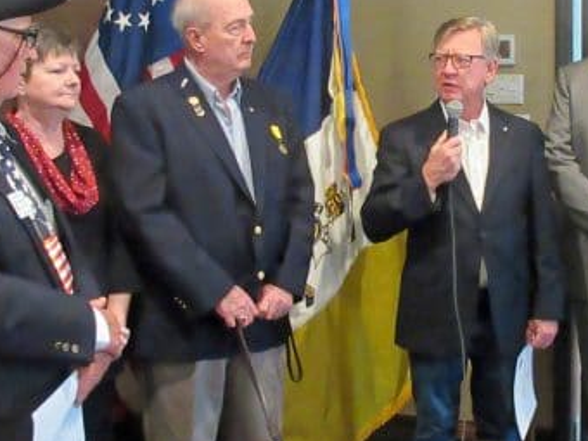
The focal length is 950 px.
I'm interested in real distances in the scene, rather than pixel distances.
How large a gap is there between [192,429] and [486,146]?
1.05m

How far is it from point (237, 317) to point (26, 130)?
2.35 ft

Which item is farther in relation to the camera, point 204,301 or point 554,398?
point 554,398

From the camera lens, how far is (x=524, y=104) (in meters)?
3.34

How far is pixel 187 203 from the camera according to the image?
2230 millimetres

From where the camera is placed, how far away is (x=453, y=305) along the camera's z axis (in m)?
2.46

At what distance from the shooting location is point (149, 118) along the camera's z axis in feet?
7.28

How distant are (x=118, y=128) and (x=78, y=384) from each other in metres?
0.68

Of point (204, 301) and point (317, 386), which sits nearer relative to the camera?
point (204, 301)

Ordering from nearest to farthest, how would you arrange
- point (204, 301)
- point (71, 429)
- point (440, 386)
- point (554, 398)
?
point (71, 429)
point (204, 301)
point (440, 386)
point (554, 398)

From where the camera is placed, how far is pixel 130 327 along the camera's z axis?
233 centimetres

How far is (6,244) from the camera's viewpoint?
1.60m

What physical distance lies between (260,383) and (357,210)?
2.62ft

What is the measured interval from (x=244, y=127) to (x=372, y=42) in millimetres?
1386

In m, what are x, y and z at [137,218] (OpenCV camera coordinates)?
(-0.34, 0.00, 2.17)

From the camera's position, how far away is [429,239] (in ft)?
8.20

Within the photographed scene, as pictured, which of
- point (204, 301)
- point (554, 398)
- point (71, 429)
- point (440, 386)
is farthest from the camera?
point (554, 398)

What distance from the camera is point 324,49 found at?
297 centimetres

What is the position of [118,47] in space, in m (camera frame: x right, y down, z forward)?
(-0.54, -0.54, 3.01)

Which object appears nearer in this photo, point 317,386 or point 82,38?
point 317,386

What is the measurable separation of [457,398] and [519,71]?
130 centimetres

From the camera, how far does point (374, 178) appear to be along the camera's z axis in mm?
2591

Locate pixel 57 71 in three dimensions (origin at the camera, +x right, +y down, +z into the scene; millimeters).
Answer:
(-591, -376, 2472)
